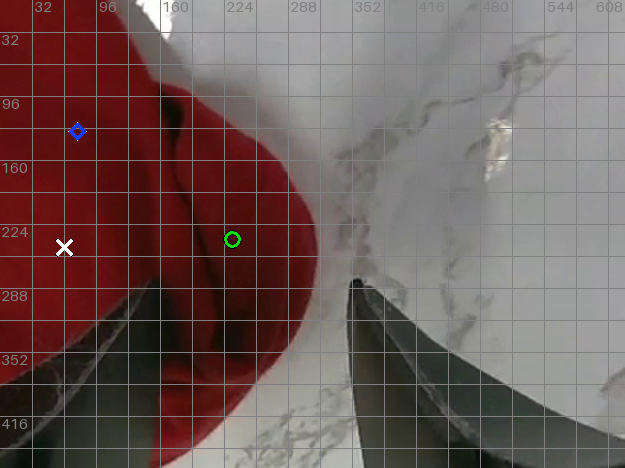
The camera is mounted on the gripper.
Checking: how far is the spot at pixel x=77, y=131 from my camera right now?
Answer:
around 14.8 cm
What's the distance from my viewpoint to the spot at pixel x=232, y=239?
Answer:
around 14.4 cm
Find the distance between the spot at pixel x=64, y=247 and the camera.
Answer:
around 15.3 cm
